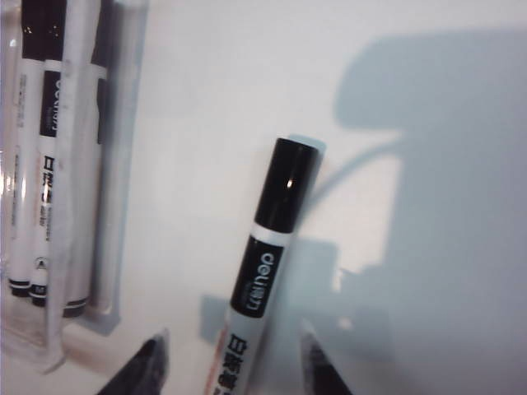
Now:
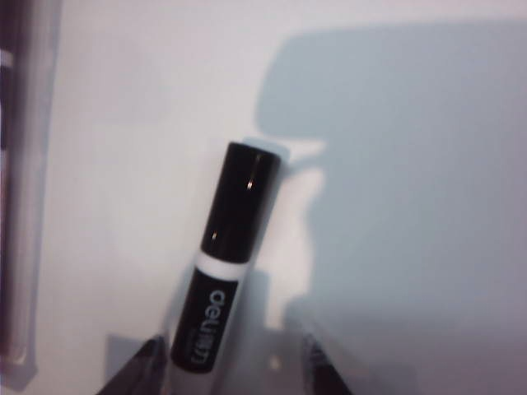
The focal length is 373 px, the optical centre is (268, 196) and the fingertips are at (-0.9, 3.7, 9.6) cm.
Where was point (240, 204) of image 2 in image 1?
[284, 187]
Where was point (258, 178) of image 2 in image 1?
[299, 166]
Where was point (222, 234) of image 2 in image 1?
[271, 210]
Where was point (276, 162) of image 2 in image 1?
[314, 154]
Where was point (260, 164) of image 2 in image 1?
[301, 155]
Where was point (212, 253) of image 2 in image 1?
[263, 224]
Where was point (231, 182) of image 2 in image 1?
[278, 169]
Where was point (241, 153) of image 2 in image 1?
[286, 147]
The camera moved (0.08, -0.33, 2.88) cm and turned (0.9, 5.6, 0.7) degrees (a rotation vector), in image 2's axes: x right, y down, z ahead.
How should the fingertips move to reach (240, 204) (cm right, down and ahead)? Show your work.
In image 1: (284, 187)
Lens distortion: small
With the camera's turn undone = (284, 187) rotated by (-0.9, -5.6, -0.7) degrees = (247, 193)
Disparity in y = 193 − 204 = -11 px
Pixels from centre = 193 − 196 = -3 px
Depth = (focal length × move down − pixels from centre × move ahead) / disparity = (373 × (-0.33) − (-3) × 2.88) / (-11) = (-123.09 − (-8.64)) / (-11) = -114.45 / (-11) = 10.4 cm
Right of the camera = (x − centre x) × depth / focal length = (240 − 268) × 10.4 / 373 = -0.8 cm
Down from the camera = (y − centre y) × depth / focal length = (204 − 196) × 10.4 / 373 = 0.2 cm
From the fingertips = (right, down, depth) − fingertips = (-0.8, 0.2, 10.4) − (-0.9, 3.7, 9.6) = (0.1, -3.5, 0.8) cm
Between the fingers? no
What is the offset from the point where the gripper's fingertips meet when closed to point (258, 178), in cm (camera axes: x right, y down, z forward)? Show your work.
In image 1: (299, 166)
Lens distortion: small
With the camera's turn undone = (299, 166) rotated by (-0.9, -5.6, -0.7) degrees = (262, 172)
Disparity in y = 172 − 178 = -6 px, too small to triangulate
Depth ≈ 9.7 cm
Right of the camera = (x − centre x) × depth / focal length = (258 − 268) × 9.7 / 373 = -0.3 cm
Down from the camera = (y − centre y) × depth / focal length = (178 − 196) × 9.7 / 373 = -0.5 cm
From the fingertips = (right, down, depth) − fingertips = (-0.3, -0.5, 9.7) − (-0.9, 3.7, 9.6) = (0.6, -4.2, 0.1) cm
Between the fingers? no
